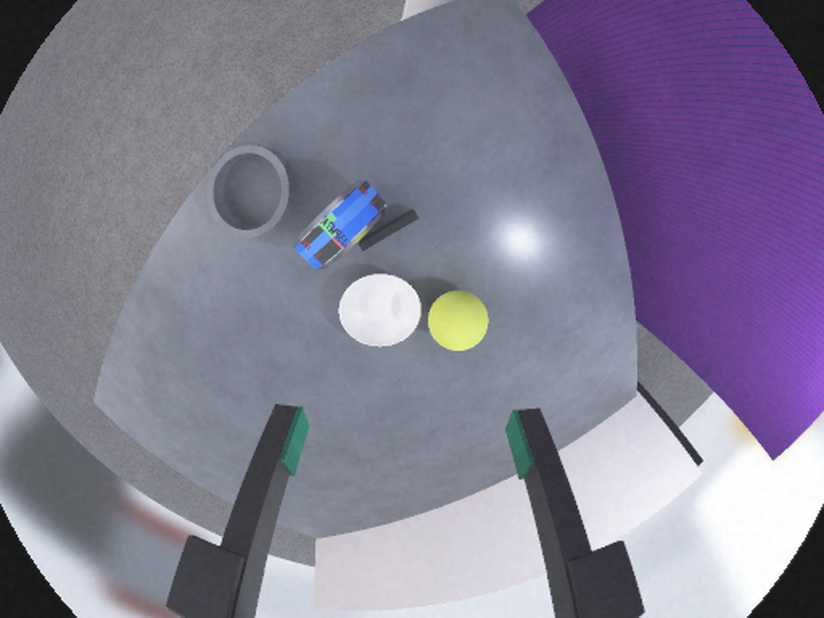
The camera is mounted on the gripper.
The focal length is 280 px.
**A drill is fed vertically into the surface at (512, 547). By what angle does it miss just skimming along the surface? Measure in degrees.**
0

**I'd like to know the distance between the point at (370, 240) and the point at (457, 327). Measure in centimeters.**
11.9

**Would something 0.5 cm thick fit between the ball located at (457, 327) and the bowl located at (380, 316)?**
yes

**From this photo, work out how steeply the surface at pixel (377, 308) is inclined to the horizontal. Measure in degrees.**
0

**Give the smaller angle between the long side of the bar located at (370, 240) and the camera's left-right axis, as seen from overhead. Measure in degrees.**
29

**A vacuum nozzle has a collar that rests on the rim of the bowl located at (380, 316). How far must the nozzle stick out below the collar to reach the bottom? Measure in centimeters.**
2.0

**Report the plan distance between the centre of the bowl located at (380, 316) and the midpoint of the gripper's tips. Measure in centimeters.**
5.5

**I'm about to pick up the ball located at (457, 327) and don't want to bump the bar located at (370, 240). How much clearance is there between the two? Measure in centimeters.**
8.3

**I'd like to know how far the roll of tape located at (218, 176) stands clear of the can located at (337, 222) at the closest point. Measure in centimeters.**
2.6

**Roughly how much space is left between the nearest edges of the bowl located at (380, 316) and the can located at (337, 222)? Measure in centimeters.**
3.8

